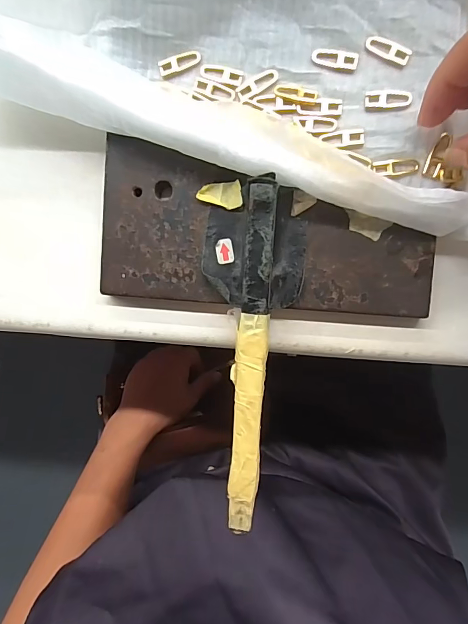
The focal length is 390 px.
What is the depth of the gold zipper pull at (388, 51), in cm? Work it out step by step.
Edge pixels: (366, 40), (408, 60)
Physical span ≈ 2.3 cm
Apparent span = sqrt((408 - 366)^2 + (60 - 40)^2) = 47 px
Depth = focal length * physical span / apparent span = 390 * 2.3 / 47 = 19.1 cm
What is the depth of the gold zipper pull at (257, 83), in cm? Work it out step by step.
Edge pixels: (237, 95), (278, 74)
Physical span ≈ 2.4 cm
Apparent span = sqrt((278 - 237)^2 + (95 - 74)^2) = 46 px
Depth = focal length * physical span / apparent span = 390 * 2.4 / 46 = 20.3 cm
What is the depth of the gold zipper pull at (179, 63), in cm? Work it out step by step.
Edge pixels: (159, 72), (201, 55)
Physical span ≈ 2.4 cm
Apparent span = sqrt((201 - 159)^2 + (72 - 55)^2) = 45 px
Depth = focal length * physical span / apparent span = 390 * 2.4 / 45 = 20.8 cm
